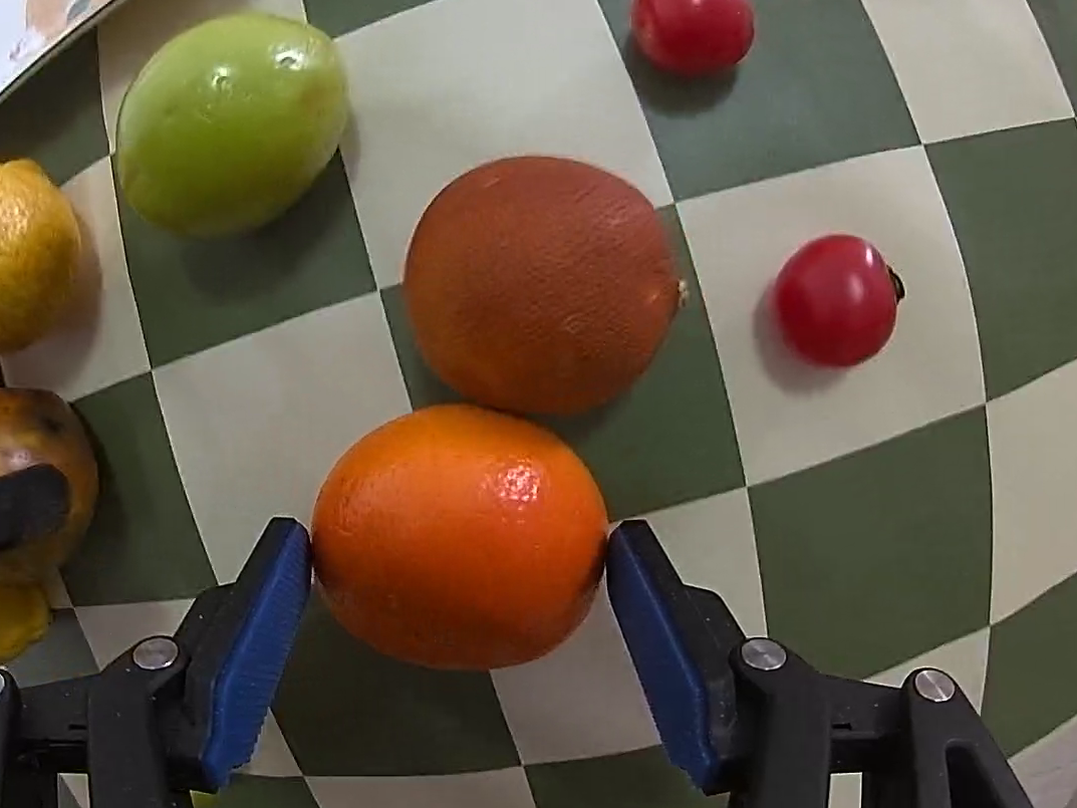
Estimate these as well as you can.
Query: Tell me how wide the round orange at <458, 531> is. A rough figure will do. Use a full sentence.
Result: A gripper closing on the round orange at <458, 531> needs an opening of about 54 mm.
